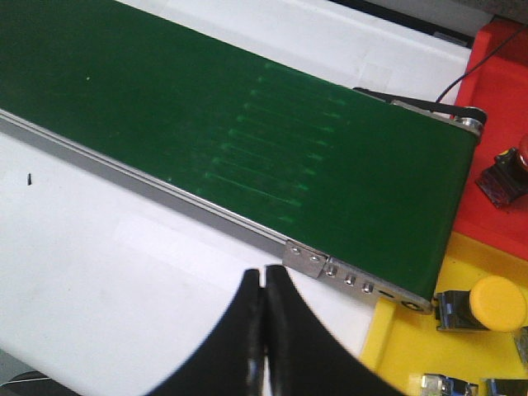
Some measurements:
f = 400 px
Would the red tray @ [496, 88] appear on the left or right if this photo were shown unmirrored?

right

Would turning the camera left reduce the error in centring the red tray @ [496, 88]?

no

